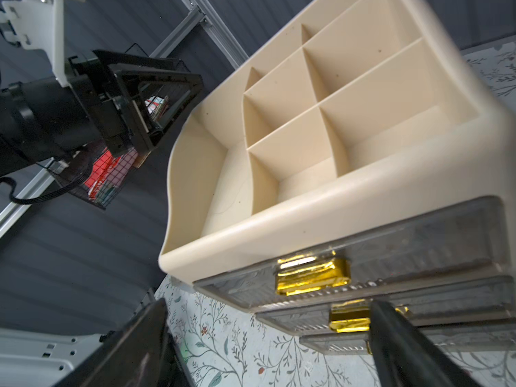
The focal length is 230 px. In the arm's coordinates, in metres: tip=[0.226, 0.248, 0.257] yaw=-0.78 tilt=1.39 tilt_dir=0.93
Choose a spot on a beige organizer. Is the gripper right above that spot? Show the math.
Beige organizer: at (354, 133)
Spot straight below the gripper: below the image
Gap right in the image ≈ 0.059 m
Gap up in the image ≈ 0.104 m
Image right, in the arm's axes = (cos(yaw), sin(yaw)) = (cos(-0.78), sin(-0.78)) = (0.711, -0.703)
Image up, in the arm's axes = (-sin(yaw), cos(yaw)) = (0.703, 0.711)
Move = gap right · image right + gap up · image up = 0.059 · (0.711, -0.703) + 0.104 · (0.703, 0.711) = (0.115, 0.032) m
Target = tip + move = (0.226, 0.248) + (0.115, 0.032) = (0.341, 0.280) m
Length of the move = √(0.115² + 0.032²) = 0.119 m
Lined up (within 0.02 m)? 0.119 ≥ 0.02, so no
